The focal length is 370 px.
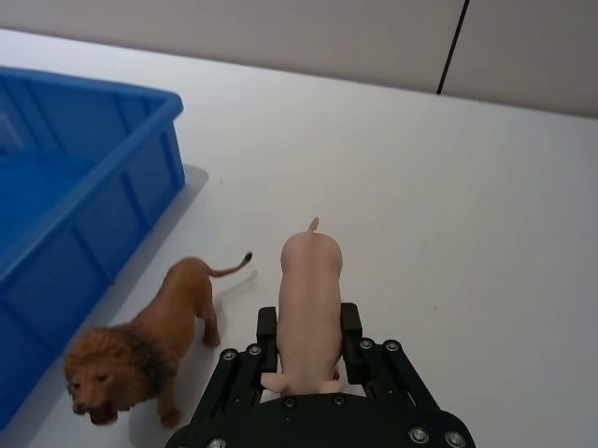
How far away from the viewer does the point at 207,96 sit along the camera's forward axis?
1.335ft

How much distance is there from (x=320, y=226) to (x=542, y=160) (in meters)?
0.230

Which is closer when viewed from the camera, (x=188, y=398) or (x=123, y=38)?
(x=188, y=398)

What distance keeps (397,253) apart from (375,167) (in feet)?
0.324

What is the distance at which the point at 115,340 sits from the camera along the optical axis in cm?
13.2

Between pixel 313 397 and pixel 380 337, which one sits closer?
pixel 313 397

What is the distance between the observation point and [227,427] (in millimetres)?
105

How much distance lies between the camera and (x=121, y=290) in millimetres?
227

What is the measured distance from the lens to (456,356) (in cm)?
20.2

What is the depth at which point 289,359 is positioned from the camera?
0.480 ft

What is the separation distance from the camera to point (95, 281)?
213 millimetres

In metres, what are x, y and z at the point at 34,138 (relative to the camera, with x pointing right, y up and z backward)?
(-0.226, 0.074, -0.312)

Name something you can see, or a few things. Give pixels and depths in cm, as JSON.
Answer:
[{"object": "lion", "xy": [140, 346], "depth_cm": 13.8}, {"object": "pale pink doll", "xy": [310, 294], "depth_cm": 15.8}, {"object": "blue box", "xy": [93, 215], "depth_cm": 19.8}]

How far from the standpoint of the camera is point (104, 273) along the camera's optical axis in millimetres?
218

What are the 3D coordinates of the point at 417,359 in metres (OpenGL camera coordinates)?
(0.066, -0.074, -0.200)

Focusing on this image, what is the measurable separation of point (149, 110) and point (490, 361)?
0.893 feet

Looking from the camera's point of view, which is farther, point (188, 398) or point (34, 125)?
point (34, 125)

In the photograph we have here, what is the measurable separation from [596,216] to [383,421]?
0.932 feet
